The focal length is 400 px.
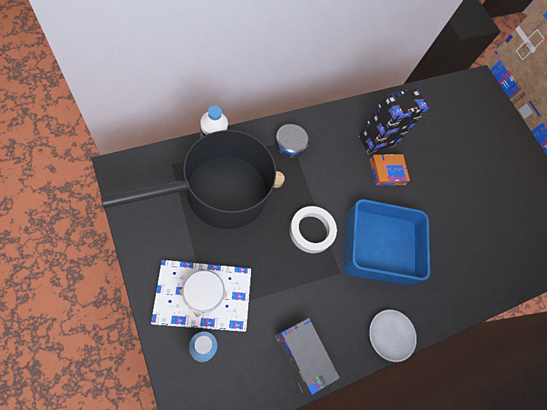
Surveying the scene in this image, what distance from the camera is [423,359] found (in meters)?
1.412

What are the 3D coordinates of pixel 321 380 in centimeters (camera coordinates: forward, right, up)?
(77.0, 9.3, -33.9)

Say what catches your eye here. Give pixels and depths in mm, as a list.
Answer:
- book (217,319): 839 mm
- box (307,357): 782 mm
- bottle (203,346): 698 mm

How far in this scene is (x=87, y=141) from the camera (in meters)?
1.794

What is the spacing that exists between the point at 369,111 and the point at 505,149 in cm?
41.9

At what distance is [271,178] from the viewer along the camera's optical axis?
0.923 m

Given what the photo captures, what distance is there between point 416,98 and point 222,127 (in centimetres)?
46.4

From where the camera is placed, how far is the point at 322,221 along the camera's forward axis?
3.217ft

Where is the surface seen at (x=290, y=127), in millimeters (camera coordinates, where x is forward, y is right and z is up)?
(1030, 45, 200)

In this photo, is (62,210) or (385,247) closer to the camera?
(385,247)

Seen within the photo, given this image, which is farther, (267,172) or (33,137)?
(33,137)

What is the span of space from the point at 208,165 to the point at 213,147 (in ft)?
0.186

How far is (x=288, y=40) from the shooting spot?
1190 millimetres

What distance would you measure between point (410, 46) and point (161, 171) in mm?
1050

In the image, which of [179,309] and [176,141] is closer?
[179,309]

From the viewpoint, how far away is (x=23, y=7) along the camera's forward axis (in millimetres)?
2010

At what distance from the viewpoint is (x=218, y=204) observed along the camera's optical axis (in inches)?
37.40

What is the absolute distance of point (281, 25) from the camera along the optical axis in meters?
1.121
